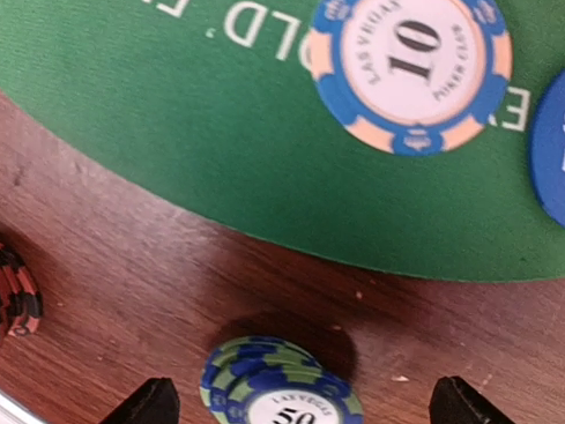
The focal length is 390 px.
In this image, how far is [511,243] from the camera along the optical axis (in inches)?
3.70

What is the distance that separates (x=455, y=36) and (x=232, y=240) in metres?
0.07

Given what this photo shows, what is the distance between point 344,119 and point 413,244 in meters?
0.04

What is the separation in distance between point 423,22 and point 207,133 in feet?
0.18

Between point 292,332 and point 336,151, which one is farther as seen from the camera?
point 292,332

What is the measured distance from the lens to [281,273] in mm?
105

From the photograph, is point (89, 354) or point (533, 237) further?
point (89, 354)

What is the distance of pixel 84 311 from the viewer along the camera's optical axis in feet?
0.38

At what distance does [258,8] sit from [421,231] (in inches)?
2.64

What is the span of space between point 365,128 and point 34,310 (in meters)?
0.12

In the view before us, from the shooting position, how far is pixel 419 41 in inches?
2.54

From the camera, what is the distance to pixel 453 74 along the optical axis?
0.216ft

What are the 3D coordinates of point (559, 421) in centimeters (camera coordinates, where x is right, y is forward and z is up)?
(11.6, 12.1, -9.1)

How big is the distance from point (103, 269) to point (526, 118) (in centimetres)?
12.5

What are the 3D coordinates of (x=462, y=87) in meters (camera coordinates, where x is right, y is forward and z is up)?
(0.034, 0.066, 0.024)

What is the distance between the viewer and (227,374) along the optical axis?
10.3 cm

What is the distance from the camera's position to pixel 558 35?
0.245 feet

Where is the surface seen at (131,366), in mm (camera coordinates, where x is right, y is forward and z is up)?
(-53, 123, -54)

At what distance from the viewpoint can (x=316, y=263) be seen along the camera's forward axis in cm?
10.3

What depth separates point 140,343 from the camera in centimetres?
11.9

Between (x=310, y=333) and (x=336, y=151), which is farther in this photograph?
(x=310, y=333)
